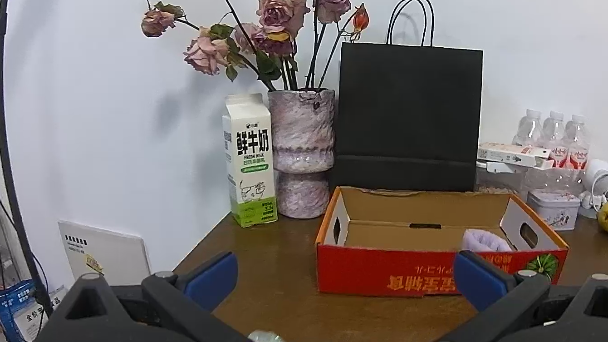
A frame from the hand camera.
### Longest visible extent of the milk carton located at [247, 124]? Roughly is fine. Write numbers in words.
Twenty-three centimetres

### Ignore everything else; how wide is the milk carton located at [247, 124]? Roughly is fine. Write numbers in words.
Eight centimetres

### Distance from camera: which is greater, the cardboard box located at [404, 253] or the milk carton located at [247, 124]?
The milk carton

